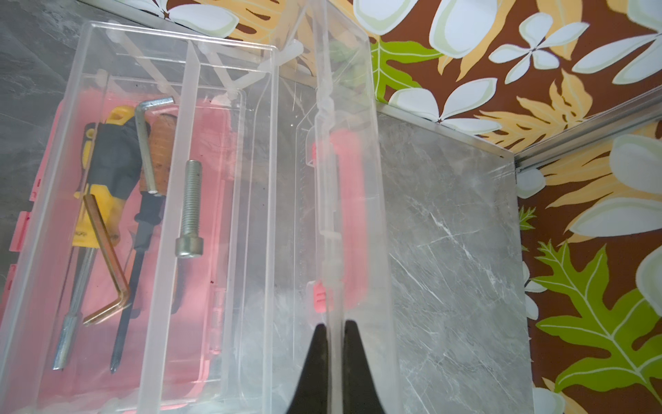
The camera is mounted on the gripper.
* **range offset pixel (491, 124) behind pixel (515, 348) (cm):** 7.8
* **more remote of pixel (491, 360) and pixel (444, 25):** pixel (491, 360)
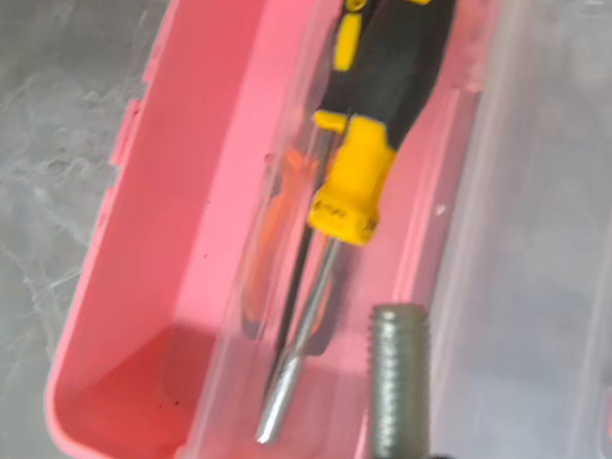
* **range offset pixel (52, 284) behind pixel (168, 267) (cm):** 6.2
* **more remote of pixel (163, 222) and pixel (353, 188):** pixel (163, 222)
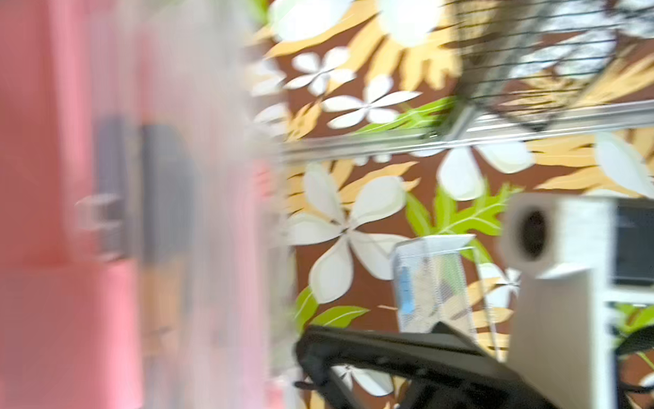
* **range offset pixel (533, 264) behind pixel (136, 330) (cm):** 3.8
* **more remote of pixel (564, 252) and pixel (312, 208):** pixel (312, 208)
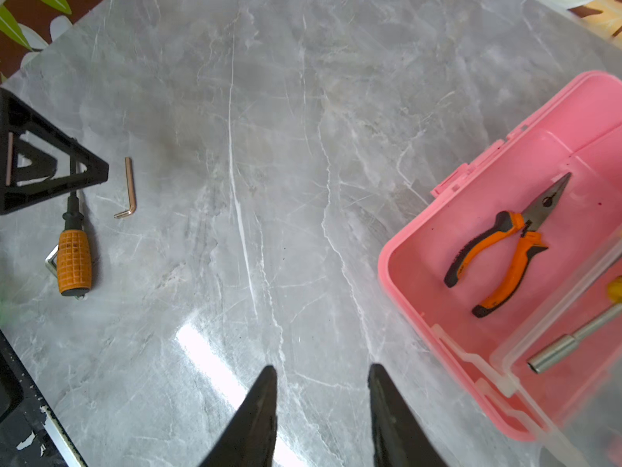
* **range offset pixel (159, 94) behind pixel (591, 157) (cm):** 8.1
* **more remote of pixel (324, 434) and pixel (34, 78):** pixel (34, 78)
